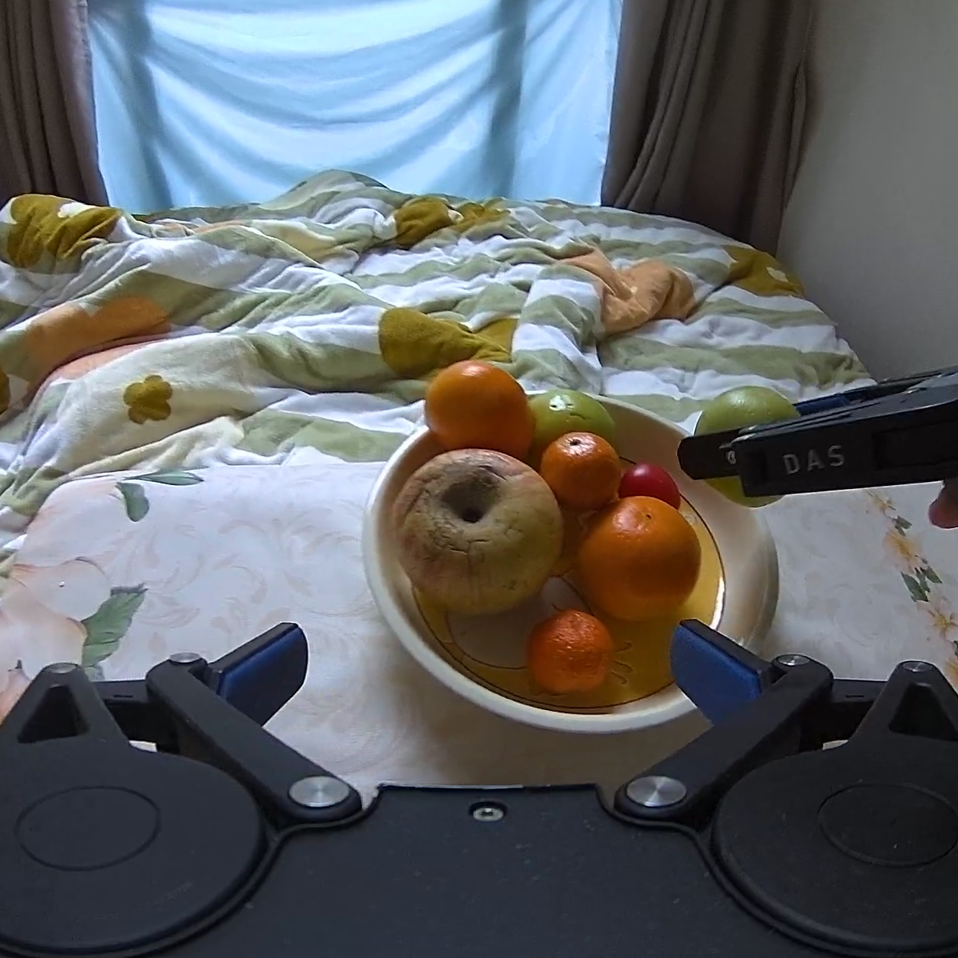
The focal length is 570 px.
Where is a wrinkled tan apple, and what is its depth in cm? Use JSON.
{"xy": [476, 528], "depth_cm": 21.9}
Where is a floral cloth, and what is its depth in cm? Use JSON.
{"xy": [219, 544], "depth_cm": 27.8}
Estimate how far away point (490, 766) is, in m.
0.213
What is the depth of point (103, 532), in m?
0.275
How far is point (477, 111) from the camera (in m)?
1.144
